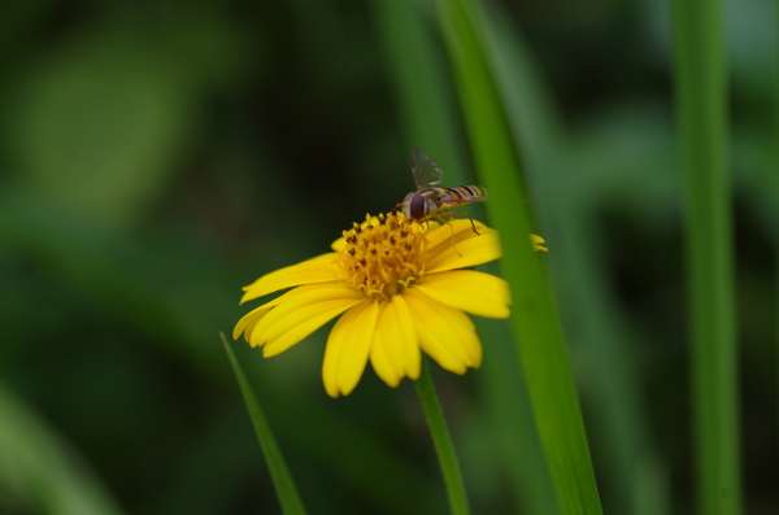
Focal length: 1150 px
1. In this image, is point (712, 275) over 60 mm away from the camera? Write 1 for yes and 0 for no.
1
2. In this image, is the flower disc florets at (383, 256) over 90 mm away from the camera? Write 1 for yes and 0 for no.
1
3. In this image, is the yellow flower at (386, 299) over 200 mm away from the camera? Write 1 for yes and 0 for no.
0
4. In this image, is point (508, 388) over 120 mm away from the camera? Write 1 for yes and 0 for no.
1
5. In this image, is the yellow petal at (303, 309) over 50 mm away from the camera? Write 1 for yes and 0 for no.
1
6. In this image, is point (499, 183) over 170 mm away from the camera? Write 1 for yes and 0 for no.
0
